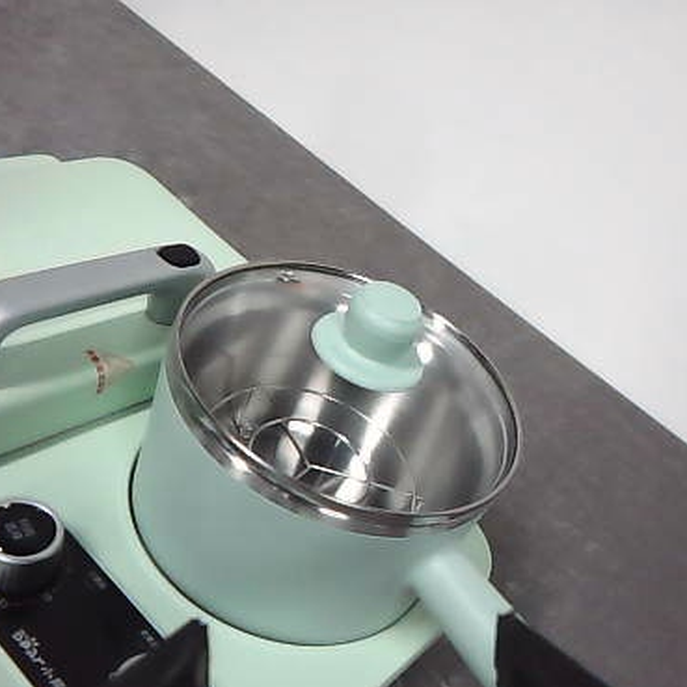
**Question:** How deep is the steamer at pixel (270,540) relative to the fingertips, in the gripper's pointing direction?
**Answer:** 18.4 centimeters

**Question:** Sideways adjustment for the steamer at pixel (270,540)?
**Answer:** 3.1 centimeters to the left

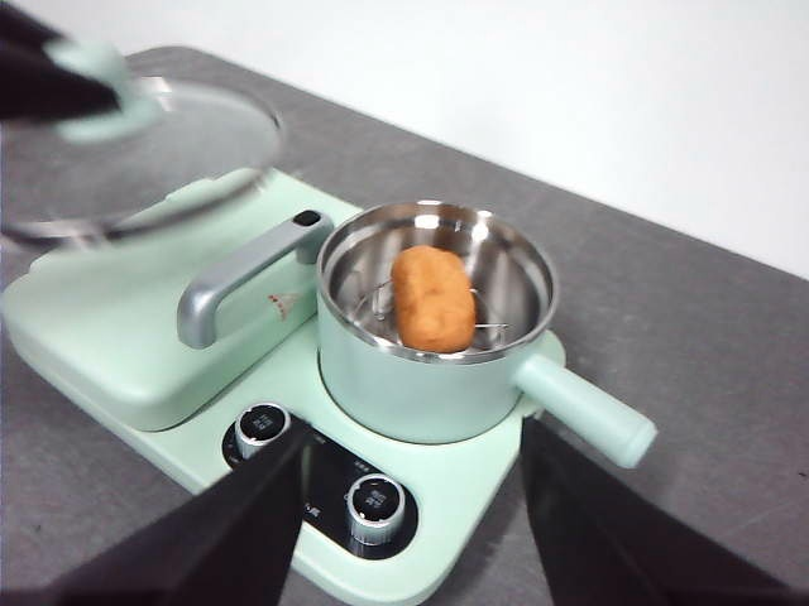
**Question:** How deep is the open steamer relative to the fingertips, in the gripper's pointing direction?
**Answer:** 18.9 centimeters

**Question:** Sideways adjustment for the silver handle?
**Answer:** 11.2 centimeters to the left

